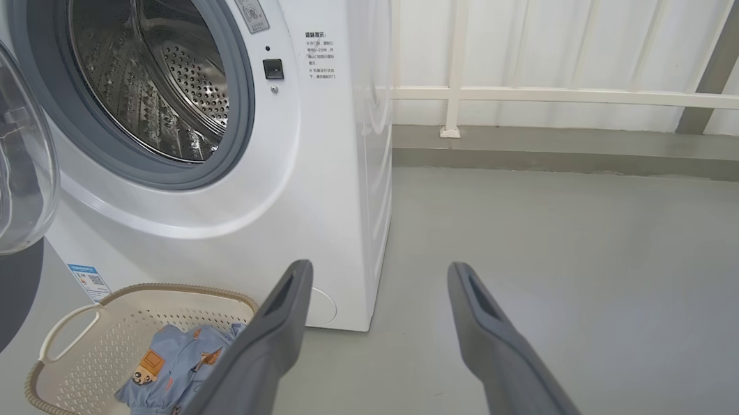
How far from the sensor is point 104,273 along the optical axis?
2.016 feet

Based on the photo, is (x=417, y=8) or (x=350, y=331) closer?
(x=350, y=331)

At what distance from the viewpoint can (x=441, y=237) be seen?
849 mm

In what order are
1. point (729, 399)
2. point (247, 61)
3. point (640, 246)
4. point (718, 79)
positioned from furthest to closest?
point (718, 79), point (640, 246), point (729, 399), point (247, 61)

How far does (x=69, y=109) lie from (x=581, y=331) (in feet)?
2.856

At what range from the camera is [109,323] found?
1.749 ft

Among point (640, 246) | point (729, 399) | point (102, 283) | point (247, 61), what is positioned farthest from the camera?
point (640, 246)

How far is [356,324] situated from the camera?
0.583 metres

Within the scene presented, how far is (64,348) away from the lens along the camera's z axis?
0.477 m

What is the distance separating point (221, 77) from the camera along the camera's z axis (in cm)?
66.2

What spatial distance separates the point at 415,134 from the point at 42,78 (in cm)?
101.6

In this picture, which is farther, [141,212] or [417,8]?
[417,8]

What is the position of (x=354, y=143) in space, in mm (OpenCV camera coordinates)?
(-17, -75, 406)

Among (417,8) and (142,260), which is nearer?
(142,260)

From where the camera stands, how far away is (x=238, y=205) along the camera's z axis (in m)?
0.502

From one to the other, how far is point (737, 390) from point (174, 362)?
82.4cm

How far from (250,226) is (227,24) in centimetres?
25.8

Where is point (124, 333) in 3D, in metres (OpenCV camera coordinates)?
(-0.402, 0.206, 0.556)

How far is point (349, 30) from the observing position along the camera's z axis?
34.5cm

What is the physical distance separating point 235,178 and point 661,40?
1.290 meters

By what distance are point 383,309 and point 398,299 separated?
4.0cm

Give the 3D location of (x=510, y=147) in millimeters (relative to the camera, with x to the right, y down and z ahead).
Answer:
(461, -197, 1136)

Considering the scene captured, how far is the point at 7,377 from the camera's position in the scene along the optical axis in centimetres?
56.0
